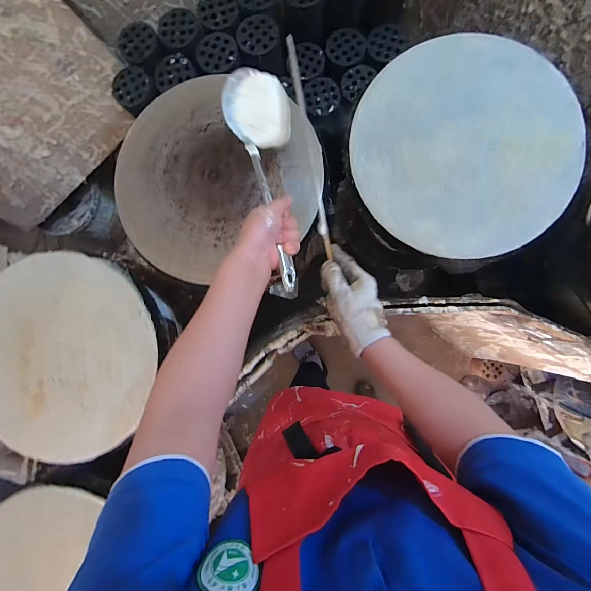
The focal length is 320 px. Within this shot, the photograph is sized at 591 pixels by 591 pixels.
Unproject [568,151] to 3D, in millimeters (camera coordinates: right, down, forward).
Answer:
(458, -242, 534)

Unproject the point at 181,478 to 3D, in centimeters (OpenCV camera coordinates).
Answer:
(-9.5, 15.3, 26.6)

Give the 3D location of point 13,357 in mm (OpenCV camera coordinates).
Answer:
(-536, 118, 605)

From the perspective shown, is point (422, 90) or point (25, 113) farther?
point (25, 113)

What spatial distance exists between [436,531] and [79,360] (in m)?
0.61

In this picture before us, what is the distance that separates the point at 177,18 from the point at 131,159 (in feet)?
1.47

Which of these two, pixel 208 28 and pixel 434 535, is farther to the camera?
pixel 208 28

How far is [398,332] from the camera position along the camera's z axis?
1420 mm

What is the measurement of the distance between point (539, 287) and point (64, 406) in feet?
3.36

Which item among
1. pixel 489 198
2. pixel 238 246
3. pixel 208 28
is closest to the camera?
pixel 238 246

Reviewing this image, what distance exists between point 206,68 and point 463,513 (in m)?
0.94

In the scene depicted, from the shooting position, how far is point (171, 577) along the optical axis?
21.4 cm

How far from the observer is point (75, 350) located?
57.9cm

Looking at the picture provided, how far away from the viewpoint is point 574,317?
69.3 centimetres

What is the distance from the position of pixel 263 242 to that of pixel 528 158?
49.3 centimetres

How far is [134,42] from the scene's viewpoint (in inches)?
30.73

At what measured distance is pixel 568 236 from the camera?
61.1 centimetres

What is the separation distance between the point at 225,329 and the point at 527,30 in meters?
1.25

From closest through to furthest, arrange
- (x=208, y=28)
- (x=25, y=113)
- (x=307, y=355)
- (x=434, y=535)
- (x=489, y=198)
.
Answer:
(x=434, y=535) → (x=489, y=198) → (x=208, y=28) → (x=25, y=113) → (x=307, y=355)

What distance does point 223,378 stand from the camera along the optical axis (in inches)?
13.66

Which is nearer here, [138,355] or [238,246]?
[238,246]

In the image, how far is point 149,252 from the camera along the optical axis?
0.58 metres

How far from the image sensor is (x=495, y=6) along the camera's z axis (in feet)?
3.20
